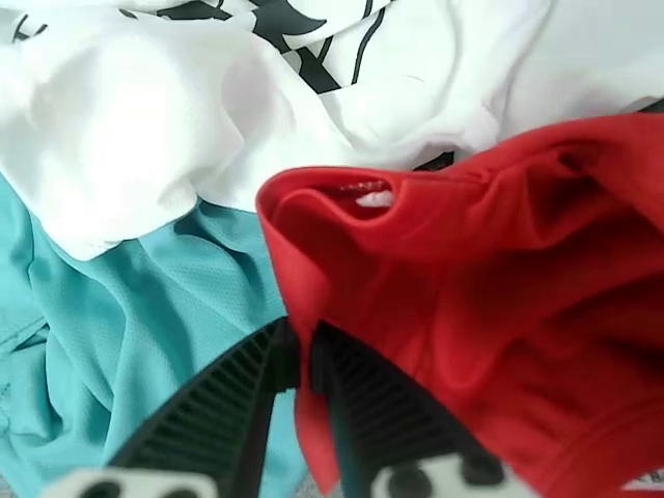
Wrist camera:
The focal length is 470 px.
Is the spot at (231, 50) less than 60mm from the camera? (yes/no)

No

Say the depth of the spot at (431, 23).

144mm

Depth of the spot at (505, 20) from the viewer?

140mm

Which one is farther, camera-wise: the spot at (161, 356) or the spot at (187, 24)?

The spot at (161, 356)

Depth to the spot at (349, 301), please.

143mm

